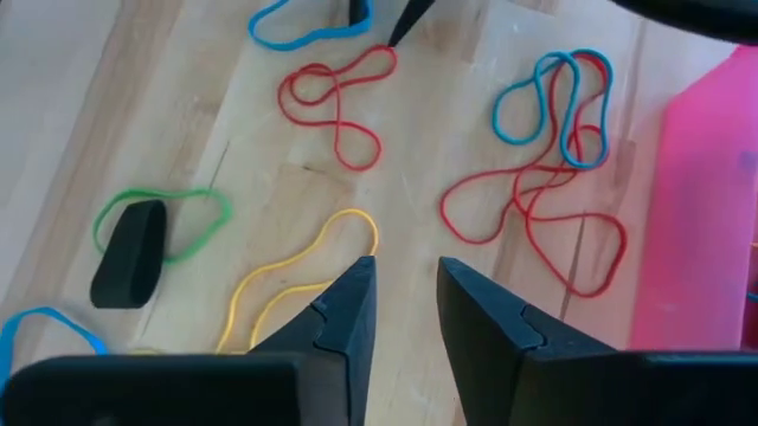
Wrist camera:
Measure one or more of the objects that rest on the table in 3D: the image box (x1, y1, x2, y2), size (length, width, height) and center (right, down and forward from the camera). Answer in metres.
- black plastic part: [90, 200, 167, 309], [0.052, 0.023, 0.027], [-0.124, 0.020, 0.195] m

